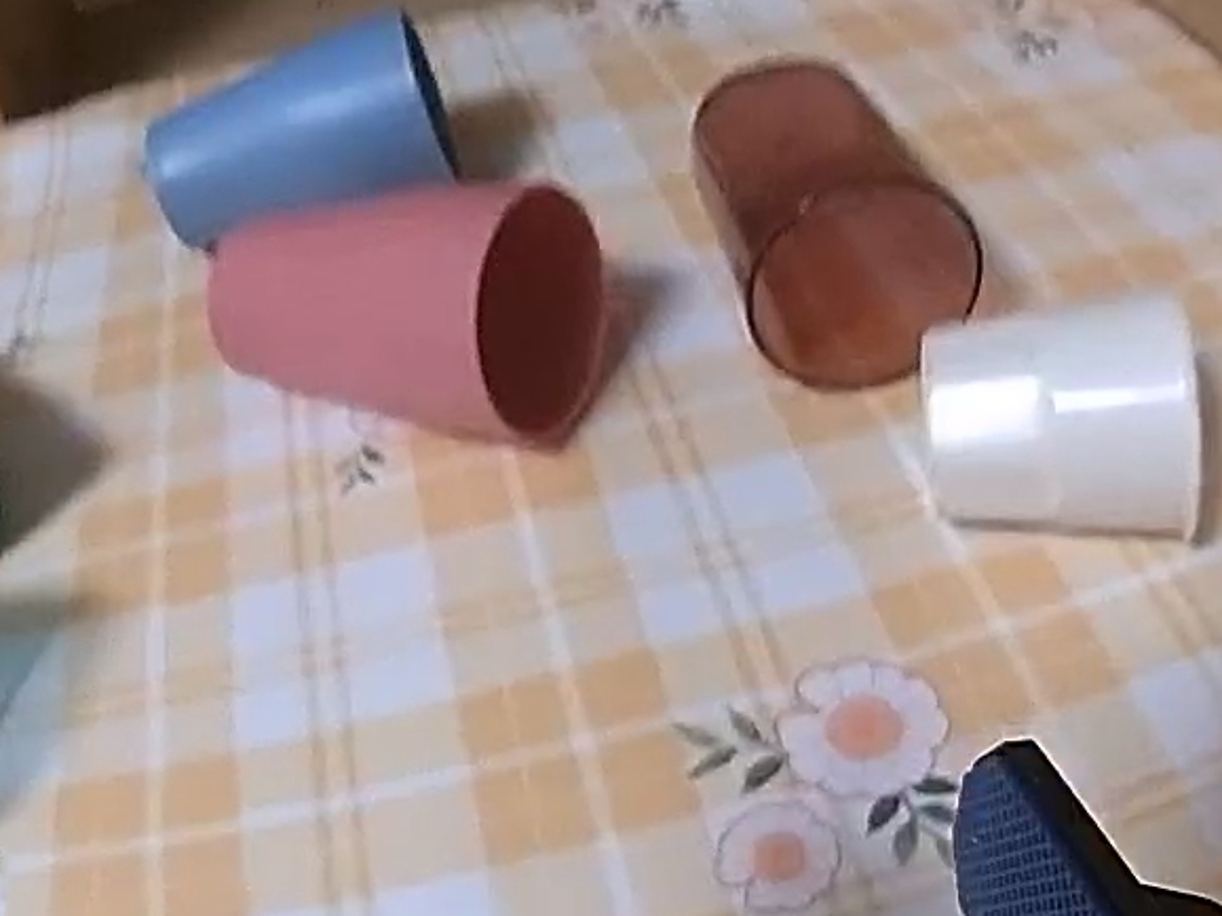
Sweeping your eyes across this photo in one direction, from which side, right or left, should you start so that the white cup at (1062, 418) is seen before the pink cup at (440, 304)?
right
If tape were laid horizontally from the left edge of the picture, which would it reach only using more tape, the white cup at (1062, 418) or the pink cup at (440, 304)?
the white cup
